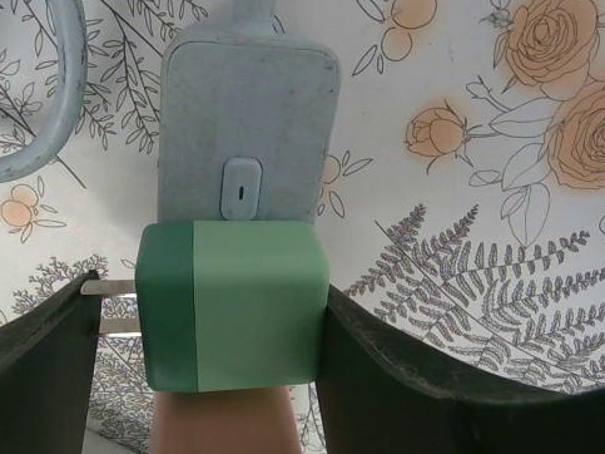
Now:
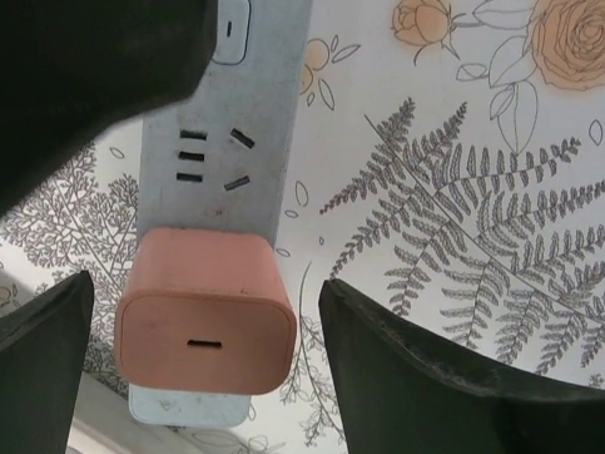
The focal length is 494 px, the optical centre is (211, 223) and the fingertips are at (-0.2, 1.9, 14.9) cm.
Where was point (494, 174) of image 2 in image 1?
[501, 265]
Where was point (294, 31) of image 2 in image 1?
[307, 189]
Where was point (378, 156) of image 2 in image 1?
[388, 255]
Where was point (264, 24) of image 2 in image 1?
[276, 183]
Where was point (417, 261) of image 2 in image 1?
[422, 339]
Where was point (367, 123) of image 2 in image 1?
[377, 228]
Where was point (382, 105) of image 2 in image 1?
[393, 211]
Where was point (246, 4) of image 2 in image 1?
[257, 168]
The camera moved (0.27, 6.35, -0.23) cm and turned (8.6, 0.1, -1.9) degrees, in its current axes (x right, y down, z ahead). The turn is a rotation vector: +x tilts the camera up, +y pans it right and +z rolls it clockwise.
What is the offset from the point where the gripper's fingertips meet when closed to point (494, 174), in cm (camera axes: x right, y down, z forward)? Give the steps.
Same point in image 1: (501, 265)
Lens distortion: small
Corrected for the turn = (501, 265) rotated by (-8.6, -0.1, 1.9) degrees = (505, 351)
Disparity in y = 351 − 174 = 177 px
Pixels from centre = 351 − 223 = 128 px
Depth = (focal length × move down − pixels from centre × move ahead) ÷ disparity = (494 × 6.35 − 128 × (-0.23)) ÷ 177 = (3136.9 − (-29.44)) ÷ 177 = 3166.34 ÷ 177 = 17.9 cm
Right of the camera = (x − centre x) × depth ÷ focal length = (494 − 211) × 17.9 ÷ 494 = 10.3 cm
Down from the camera = (y − centre y) × depth ÷ focal length = (174 − 223) × 17.9 ÷ 494 = -1.8 cm
From the fingertips = (right, down, depth) − fingertips = (10.3, -1.8, 17.9) − (-0.2, 1.9, 14.9) = (10.5, -3.7, 3.0) cm
Between the fingers? no
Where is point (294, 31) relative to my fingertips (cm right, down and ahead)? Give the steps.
Same point in image 1: (307, 189)
Lens distortion: small
Corrected for the turn = (307, 189) rotated by (-8.6, -0.1, 1.9) degrees = (306, 266)
Disparity in y = 266 − 31 = 235 px
Pixels from centre = 266 − 223 = 43 px
Depth = (focal length × move down − pixels from centre × move ahead) ÷ disparity = (494 × 6.35 − 43 × (-0.23)) ÷ 235 = (3136.9 − (-9.89)) ÷ 235 = 3146.79 ÷ 235 = 13.4 cm
Right of the camera = (x − centre x) × depth ÷ focal length = (294 − 211) × 13.4 ÷ 494 = 2.3 cm
Down from the camera = (y − centre y) × depth ÷ focal length = (31 − 223) × 13.4 ÷ 494 = -5.2 cm
From the fingertips = (right, down, depth) − fingertips = (2.3, -5.2, 13.4) − (-0.2, 1.9, 14.9) = (2.5, -7.1, -1.5) cm
Between the fingers? no
